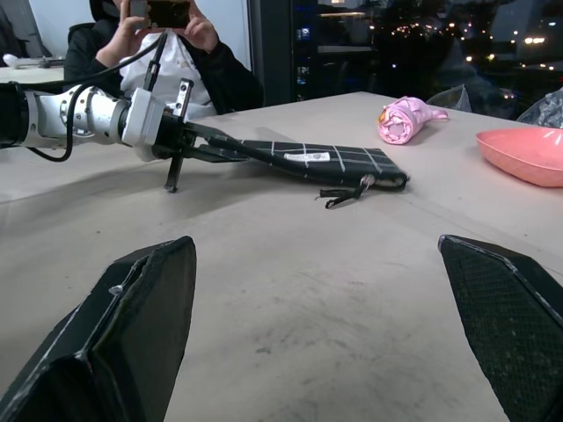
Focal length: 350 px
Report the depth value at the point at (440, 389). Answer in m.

0.165 m

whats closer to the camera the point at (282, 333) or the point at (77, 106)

the point at (282, 333)

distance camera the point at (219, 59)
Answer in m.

0.914 m

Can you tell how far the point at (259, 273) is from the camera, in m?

0.256 m

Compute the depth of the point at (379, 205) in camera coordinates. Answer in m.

0.343 m

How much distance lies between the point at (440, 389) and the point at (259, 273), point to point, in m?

0.135 m

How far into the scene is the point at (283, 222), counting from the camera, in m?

0.321 m

